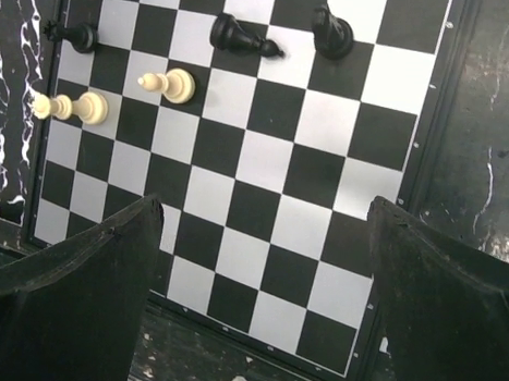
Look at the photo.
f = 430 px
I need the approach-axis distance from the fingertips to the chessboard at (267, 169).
About 97 mm.
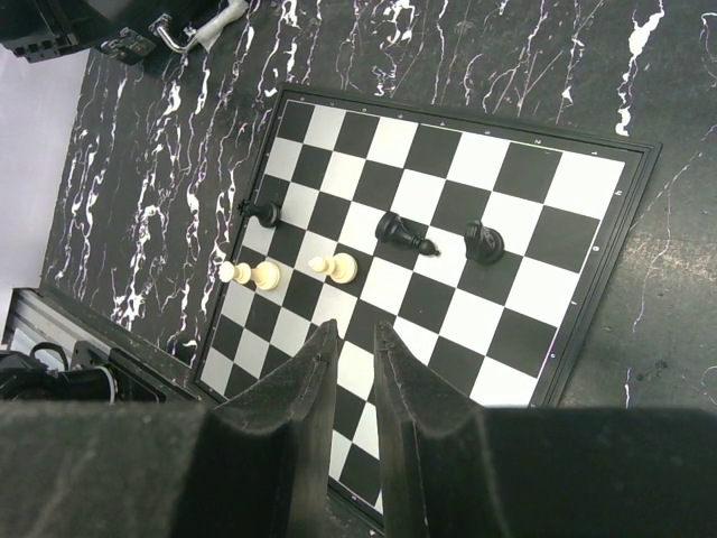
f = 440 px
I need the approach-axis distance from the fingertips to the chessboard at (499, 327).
About 81 mm.
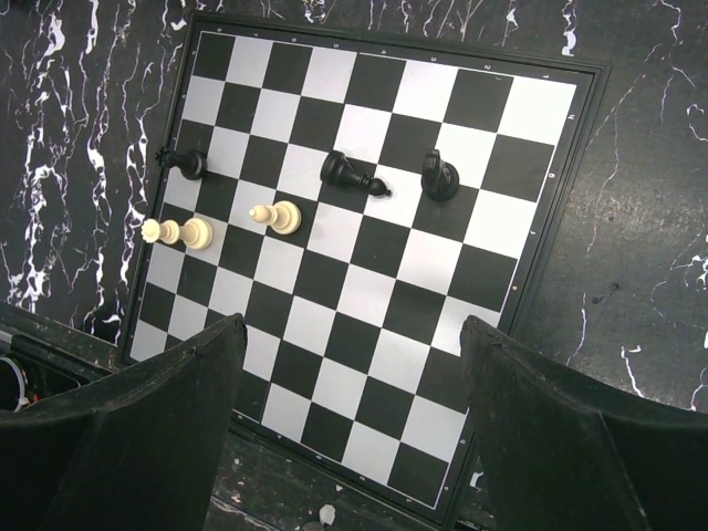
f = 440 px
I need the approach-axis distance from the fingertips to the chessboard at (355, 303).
About 99 mm.
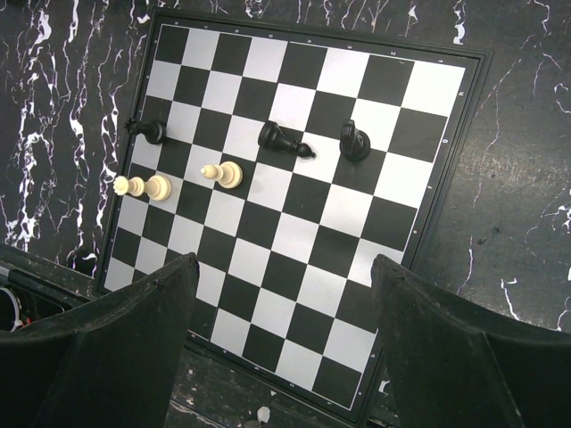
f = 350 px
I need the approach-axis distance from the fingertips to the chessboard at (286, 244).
About 99 mm.
